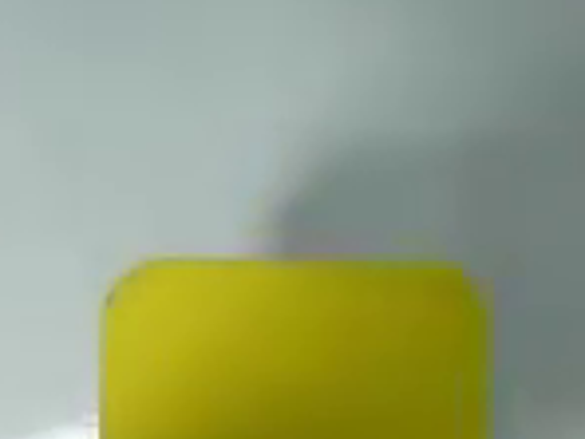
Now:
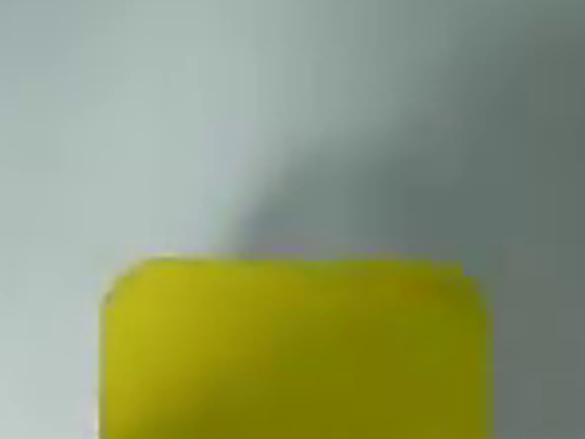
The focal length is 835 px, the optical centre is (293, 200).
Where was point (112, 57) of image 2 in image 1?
out of view
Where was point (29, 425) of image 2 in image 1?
out of view
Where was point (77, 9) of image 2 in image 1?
out of view
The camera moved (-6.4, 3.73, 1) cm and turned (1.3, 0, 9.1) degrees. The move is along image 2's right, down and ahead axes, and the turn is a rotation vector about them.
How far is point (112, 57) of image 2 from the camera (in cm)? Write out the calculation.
In image 1: out of view, so can't triangulate
Estimated depth ≈ 16.6 cm
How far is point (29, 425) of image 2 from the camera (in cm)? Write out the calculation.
In image 1: out of view, so can't triangulate
Estimated depth ≈ 15.7 cm
